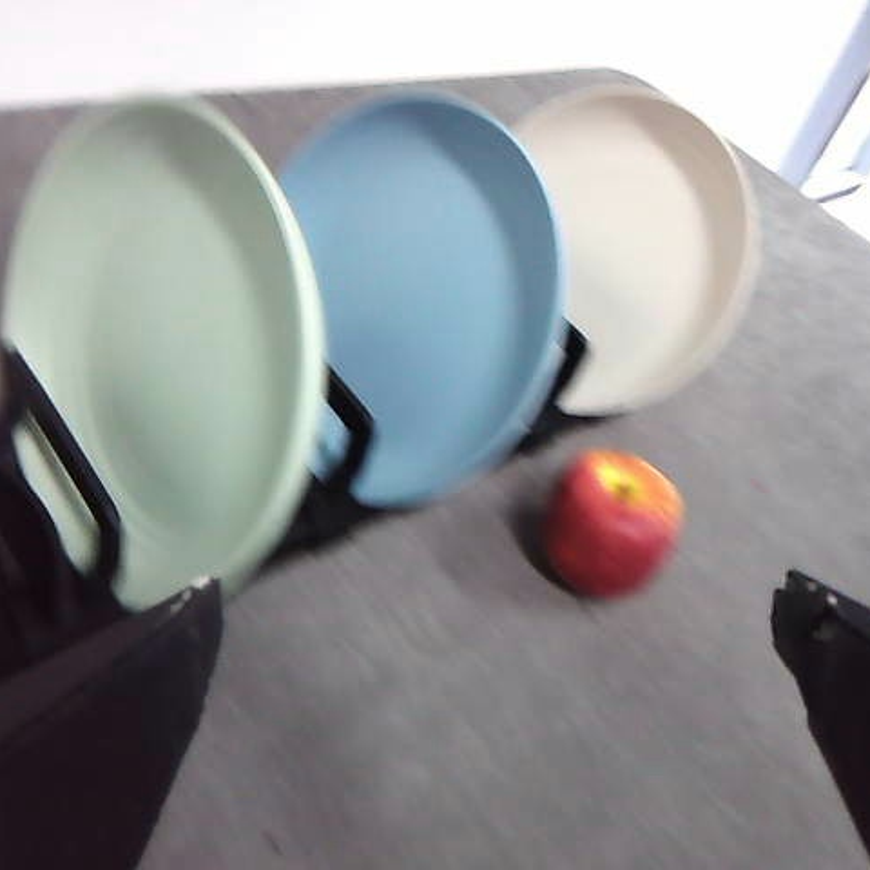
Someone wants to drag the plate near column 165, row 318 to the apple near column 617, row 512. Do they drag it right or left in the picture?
right
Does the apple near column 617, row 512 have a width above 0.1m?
nope
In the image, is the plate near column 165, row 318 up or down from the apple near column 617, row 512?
up
